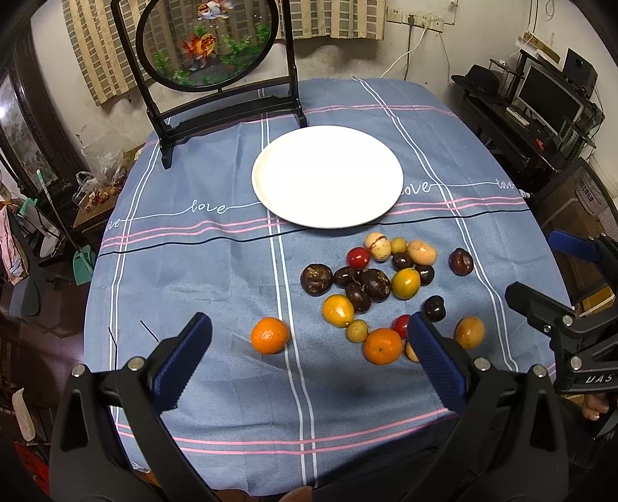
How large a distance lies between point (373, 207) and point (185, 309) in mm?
327

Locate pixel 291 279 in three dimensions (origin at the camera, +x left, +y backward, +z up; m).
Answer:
(0.025, -0.330, -0.040)

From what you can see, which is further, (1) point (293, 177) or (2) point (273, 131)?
(2) point (273, 131)

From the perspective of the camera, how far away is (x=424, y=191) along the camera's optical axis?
0.386m

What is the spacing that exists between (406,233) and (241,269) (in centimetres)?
25.7

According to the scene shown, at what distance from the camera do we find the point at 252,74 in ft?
2.992

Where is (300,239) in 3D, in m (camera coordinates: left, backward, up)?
(0.013, -0.358, 0.017)

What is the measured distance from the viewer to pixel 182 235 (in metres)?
0.365

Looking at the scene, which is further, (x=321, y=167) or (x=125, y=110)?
(x=125, y=110)

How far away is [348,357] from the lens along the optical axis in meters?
0.271

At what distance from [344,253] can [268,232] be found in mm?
120

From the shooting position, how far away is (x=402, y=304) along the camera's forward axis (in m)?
0.300

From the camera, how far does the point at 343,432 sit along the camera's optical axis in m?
0.215

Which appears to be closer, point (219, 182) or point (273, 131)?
point (219, 182)

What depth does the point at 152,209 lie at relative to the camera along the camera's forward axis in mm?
400

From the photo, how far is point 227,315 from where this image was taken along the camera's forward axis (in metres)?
0.302

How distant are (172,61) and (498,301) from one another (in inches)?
29.69

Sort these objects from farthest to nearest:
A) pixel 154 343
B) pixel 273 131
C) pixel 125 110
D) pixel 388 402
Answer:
pixel 125 110
pixel 273 131
pixel 154 343
pixel 388 402

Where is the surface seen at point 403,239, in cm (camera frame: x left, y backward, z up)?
(-13.8, -32.7, 1.6)

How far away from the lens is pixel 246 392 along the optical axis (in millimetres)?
250

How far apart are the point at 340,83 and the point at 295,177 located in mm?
430

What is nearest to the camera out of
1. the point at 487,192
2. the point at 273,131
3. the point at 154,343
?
the point at 154,343

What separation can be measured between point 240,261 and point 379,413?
0.281 meters
